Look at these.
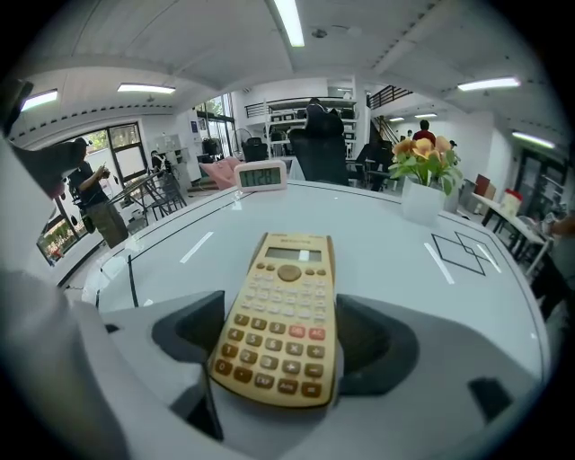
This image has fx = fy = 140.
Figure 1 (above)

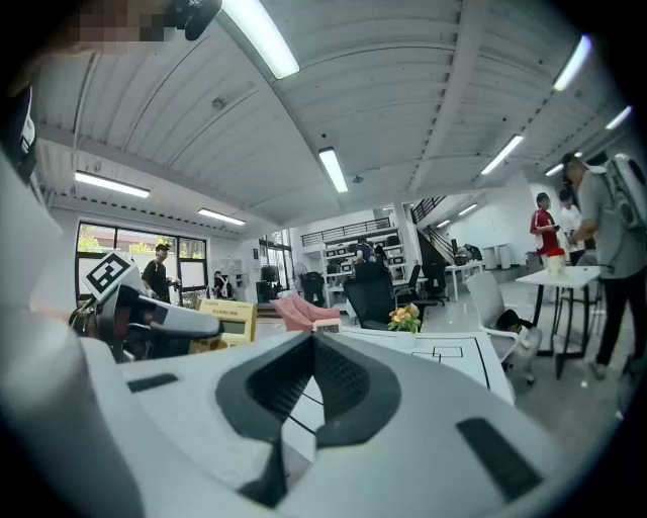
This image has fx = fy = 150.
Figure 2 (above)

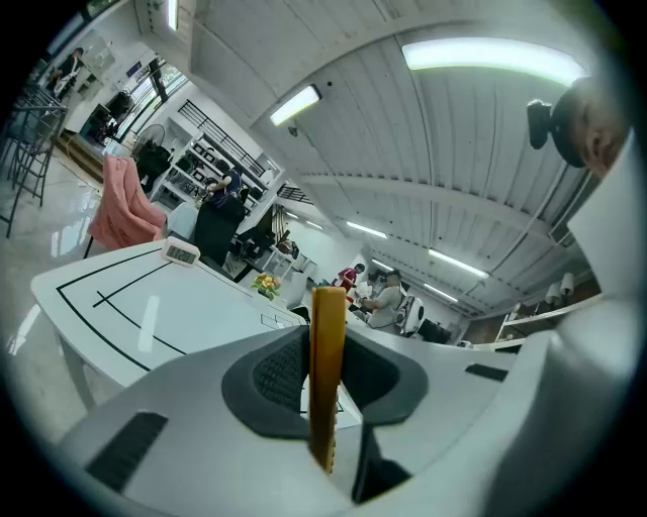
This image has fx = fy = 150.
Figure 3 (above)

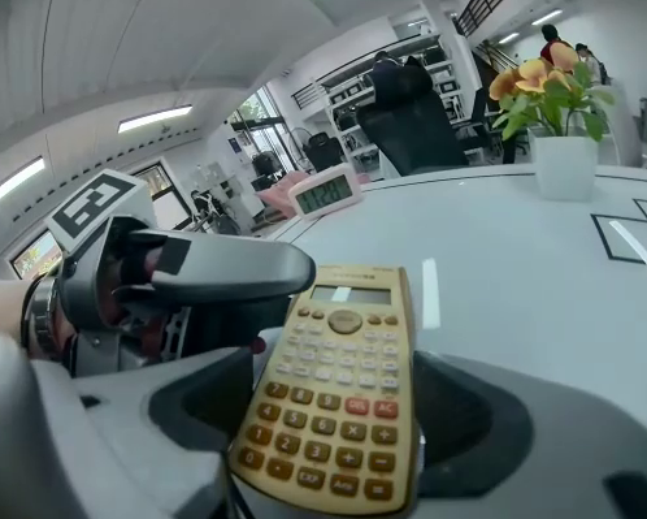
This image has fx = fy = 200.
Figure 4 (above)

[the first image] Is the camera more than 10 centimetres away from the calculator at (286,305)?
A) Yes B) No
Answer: B
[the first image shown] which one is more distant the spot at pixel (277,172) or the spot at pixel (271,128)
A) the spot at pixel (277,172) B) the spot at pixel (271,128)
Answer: B
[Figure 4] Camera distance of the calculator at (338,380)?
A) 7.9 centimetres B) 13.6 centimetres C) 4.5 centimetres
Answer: A
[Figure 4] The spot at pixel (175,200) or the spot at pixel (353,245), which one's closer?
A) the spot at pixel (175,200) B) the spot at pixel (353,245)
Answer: B
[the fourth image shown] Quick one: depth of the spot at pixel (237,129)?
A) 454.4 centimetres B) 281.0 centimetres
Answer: A
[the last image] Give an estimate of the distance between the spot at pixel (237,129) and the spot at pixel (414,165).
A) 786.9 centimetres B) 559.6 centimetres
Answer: B
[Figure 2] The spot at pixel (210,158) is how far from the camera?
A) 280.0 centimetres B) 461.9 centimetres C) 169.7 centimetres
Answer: C
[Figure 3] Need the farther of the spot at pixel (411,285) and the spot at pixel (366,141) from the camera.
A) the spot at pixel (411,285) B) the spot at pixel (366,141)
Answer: A
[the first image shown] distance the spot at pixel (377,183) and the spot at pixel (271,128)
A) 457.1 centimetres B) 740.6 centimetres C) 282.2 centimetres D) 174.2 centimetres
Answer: C
